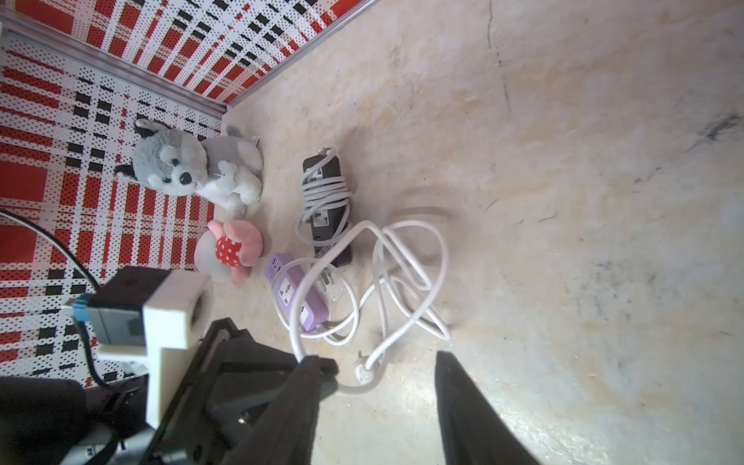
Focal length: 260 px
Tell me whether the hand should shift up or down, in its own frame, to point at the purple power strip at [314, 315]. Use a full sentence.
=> In the gripper frame, the vertical direction toward the purple power strip at [314, 315] is down.
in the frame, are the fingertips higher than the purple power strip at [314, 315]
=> No.
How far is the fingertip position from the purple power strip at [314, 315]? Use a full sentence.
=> From the end effector fingertips to the purple power strip at [314, 315] it is 33.5 centimetres.
